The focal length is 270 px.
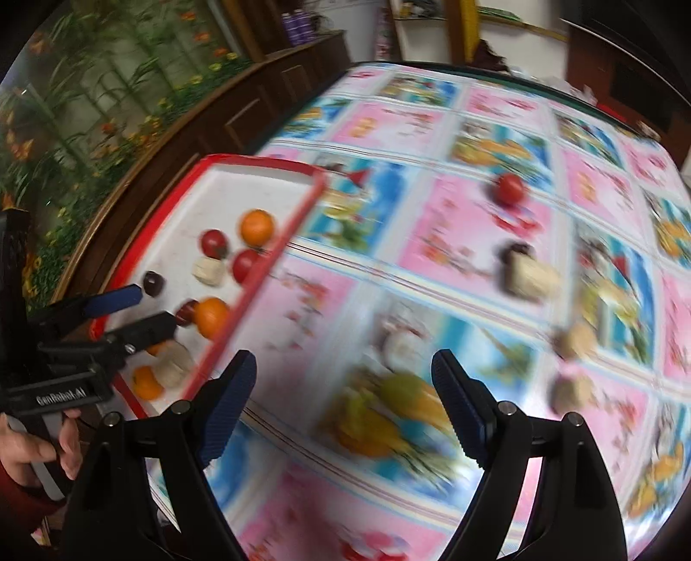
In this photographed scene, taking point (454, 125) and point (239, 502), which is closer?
point (239, 502)

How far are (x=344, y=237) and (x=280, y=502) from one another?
0.226 meters

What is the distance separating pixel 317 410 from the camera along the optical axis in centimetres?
17.1

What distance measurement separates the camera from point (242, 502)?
144mm

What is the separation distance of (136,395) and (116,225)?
77.7 cm

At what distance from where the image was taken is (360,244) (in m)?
0.226

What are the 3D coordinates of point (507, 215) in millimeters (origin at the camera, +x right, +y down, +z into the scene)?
(150, -63, 203)

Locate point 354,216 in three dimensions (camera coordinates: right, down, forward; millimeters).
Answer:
(11, -64, 243)

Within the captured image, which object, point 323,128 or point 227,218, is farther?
point 323,128

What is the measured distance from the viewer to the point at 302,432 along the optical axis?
166 mm

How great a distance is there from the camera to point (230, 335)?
20.8 cm

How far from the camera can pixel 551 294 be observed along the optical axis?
14.6 centimetres

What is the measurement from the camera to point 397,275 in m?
0.204

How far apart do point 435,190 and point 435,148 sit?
0.076 metres

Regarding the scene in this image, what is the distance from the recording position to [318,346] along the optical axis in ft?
0.635

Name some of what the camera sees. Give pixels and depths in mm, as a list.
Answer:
- tablecloth [431,130]: 285 mm

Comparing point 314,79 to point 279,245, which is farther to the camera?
point 314,79

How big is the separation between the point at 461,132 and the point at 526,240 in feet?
0.579
